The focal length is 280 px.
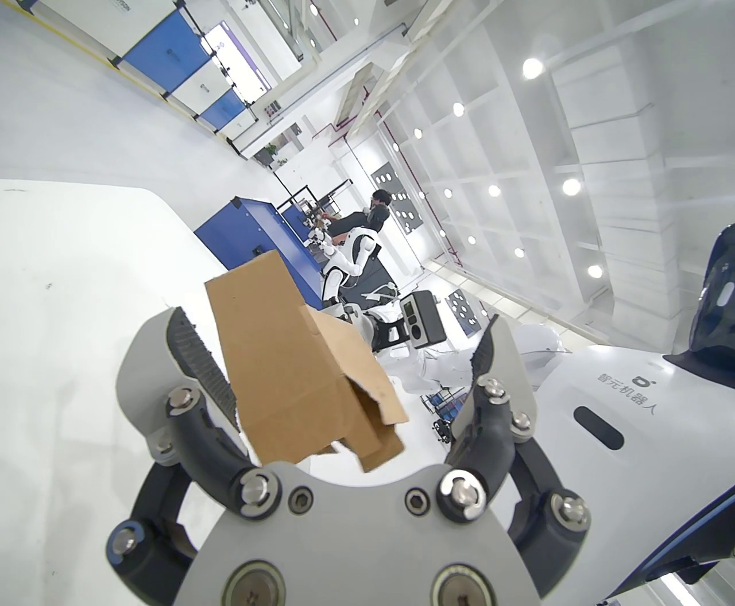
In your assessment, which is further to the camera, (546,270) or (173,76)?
(546,270)

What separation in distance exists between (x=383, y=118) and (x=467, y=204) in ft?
8.87

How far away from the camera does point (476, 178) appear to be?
5.00 metres

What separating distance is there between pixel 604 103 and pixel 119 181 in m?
4.39

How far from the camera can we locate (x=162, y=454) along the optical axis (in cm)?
7.3

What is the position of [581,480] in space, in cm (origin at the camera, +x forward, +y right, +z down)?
(32.2, 28.0, 21.3)

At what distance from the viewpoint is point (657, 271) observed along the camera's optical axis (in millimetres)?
3166

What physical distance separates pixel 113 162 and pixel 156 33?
257.1 cm

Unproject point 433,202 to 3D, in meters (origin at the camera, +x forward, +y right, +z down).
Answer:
(6.849, 1.899, -2.704)

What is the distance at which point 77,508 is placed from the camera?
0.19m

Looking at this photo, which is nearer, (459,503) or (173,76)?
(459,503)

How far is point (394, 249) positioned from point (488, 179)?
2491 mm

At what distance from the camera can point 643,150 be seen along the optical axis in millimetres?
2493

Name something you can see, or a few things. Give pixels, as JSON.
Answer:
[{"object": "brown carton", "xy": [275, 356]}]

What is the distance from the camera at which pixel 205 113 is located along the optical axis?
4.74 metres

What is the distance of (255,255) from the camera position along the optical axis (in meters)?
0.77

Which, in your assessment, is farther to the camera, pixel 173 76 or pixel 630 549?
pixel 173 76

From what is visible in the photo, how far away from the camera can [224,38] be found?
14.088 ft
